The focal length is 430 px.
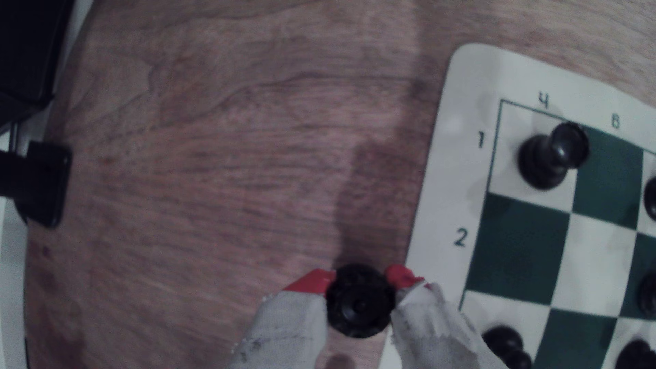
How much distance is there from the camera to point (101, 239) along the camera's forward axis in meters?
0.173

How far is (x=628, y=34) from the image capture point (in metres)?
0.148

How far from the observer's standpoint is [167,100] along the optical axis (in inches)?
6.92

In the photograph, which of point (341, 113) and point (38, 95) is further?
point (38, 95)

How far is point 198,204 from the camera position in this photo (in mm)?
167

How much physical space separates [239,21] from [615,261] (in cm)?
19.8

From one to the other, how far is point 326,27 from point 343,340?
0.129m

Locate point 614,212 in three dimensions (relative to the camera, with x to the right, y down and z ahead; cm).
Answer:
(11.2, 0.8, 14.0)

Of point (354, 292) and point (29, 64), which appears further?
point (29, 64)

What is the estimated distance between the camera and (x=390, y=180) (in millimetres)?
157

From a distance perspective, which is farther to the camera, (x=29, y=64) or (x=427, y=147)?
(x=29, y=64)

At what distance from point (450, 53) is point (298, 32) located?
0.214ft

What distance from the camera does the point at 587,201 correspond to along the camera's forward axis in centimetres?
14.3

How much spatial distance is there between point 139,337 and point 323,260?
0.319ft

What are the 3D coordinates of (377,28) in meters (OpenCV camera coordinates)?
(0.014, -0.069, 0.165)

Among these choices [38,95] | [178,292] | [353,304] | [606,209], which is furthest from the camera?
[38,95]

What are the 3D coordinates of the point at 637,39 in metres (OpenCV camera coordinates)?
(0.150, -0.079, 0.147)

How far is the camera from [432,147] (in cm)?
15.5

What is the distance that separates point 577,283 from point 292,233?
11.5 cm

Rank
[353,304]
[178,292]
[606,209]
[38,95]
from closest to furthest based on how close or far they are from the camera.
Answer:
[353,304] → [606,209] → [178,292] → [38,95]

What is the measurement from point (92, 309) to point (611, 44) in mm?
289

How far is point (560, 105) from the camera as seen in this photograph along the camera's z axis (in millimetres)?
150

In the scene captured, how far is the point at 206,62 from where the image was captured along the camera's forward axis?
175 millimetres
